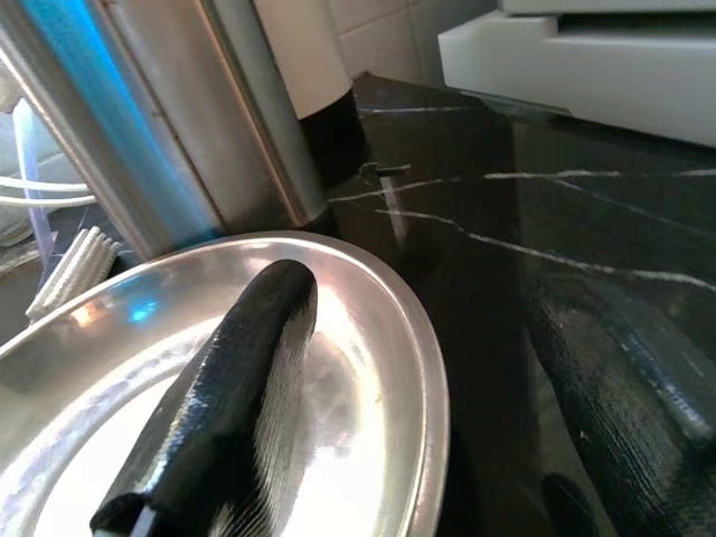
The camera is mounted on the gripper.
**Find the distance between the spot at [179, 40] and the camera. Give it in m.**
Around 0.189 m.

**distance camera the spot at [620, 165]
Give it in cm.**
Around 22.3 cm.

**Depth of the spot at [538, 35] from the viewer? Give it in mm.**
Around 346 mm.

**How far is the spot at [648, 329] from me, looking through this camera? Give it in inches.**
Around 2.7 in.

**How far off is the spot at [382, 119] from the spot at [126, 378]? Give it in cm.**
Around 27.7 cm.

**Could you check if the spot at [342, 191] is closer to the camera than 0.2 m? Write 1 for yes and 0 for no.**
0

